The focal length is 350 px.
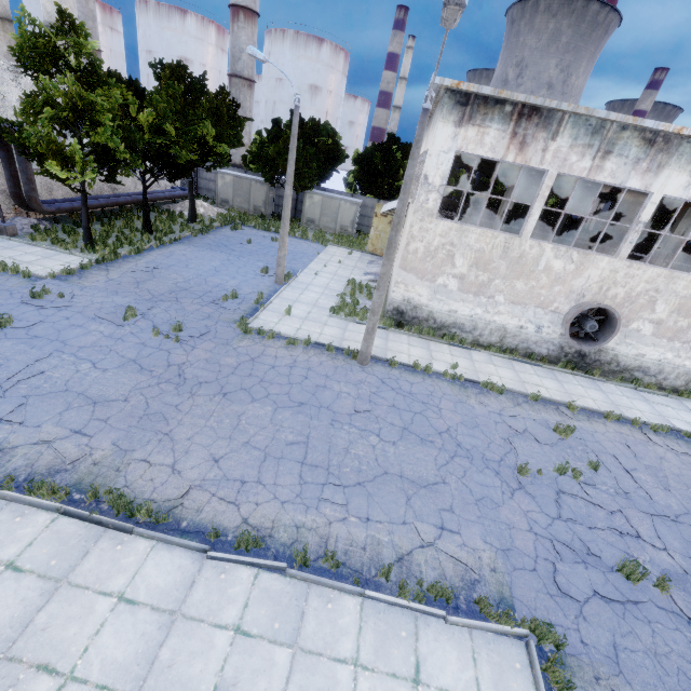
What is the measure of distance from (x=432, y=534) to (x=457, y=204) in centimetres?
2997

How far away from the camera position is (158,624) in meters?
5.50

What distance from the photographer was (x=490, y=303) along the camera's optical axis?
643 inches

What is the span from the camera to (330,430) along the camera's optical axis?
10.1 metres

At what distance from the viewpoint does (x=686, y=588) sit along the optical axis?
7.77 metres

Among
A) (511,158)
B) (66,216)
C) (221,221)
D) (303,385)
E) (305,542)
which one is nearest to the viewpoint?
(305,542)

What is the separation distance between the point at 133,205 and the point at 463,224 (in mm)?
27786

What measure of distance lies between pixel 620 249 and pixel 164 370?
18392 millimetres

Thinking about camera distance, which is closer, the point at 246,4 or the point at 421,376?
the point at 421,376

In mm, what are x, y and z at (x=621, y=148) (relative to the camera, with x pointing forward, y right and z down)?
(12977, 10361, -7401)

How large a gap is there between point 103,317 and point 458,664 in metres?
14.4

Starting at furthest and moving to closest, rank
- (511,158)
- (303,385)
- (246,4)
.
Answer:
(246,4)
(511,158)
(303,385)

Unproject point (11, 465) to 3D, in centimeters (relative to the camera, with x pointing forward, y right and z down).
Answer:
(733, -709, 255)

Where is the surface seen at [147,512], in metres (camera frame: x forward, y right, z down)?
(6.80, -3.90, 3.29)

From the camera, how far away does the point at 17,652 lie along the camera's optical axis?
4934 mm

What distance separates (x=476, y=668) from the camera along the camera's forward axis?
578cm

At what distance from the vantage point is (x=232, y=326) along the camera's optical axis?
14383 millimetres

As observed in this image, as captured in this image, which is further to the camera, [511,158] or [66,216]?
[66,216]

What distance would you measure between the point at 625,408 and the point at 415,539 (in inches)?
495

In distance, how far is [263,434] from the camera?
9.46m

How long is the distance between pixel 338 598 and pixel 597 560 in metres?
6.17

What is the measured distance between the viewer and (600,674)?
6051 millimetres

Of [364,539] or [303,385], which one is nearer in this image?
[364,539]
